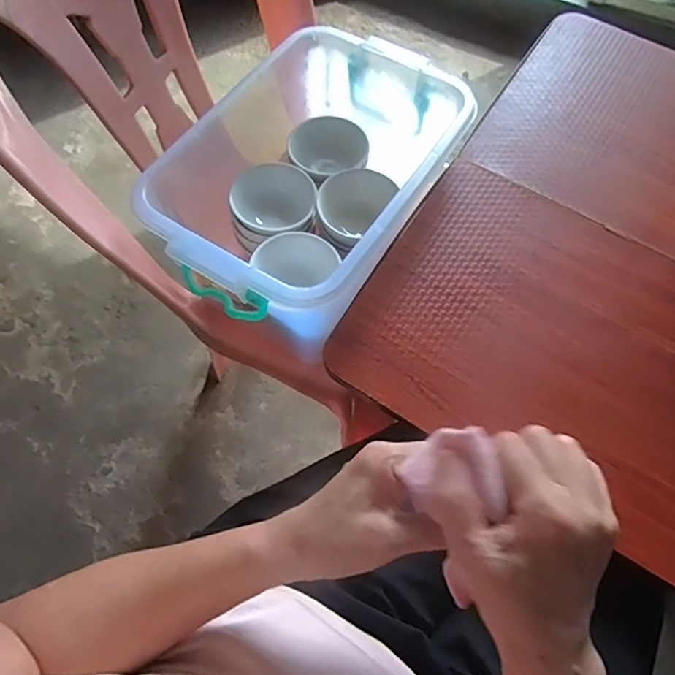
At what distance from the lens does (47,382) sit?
1035mm

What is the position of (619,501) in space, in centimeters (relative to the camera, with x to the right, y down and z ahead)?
(24.0, 14.0, 45.9)

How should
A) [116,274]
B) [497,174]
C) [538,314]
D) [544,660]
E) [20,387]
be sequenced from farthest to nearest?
[116,274] > [20,387] > [497,174] > [538,314] > [544,660]

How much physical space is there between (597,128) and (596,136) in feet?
0.044

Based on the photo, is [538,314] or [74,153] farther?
[74,153]

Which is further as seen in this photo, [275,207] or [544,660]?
[275,207]

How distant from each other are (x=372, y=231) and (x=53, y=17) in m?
0.323

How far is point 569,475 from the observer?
0.922 feet

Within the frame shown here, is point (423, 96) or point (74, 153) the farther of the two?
point (74, 153)

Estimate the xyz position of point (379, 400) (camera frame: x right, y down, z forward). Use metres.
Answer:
(0.038, 0.057, 0.489)

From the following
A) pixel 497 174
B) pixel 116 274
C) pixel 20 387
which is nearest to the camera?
pixel 497 174

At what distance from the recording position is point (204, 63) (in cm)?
133.3

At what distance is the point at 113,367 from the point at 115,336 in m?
0.065

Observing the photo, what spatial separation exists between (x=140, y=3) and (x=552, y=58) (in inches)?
18.49

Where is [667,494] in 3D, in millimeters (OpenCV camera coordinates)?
(281, 134, 459)

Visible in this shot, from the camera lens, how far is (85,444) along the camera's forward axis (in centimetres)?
99.8

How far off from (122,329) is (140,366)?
9.1 cm

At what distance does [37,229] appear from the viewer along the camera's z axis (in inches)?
45.17

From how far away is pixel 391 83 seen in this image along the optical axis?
0.612 m

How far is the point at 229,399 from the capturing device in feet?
3.421

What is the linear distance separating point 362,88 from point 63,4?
0.315 meters

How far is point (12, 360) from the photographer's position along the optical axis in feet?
3.417

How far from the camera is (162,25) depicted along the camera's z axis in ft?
1.864
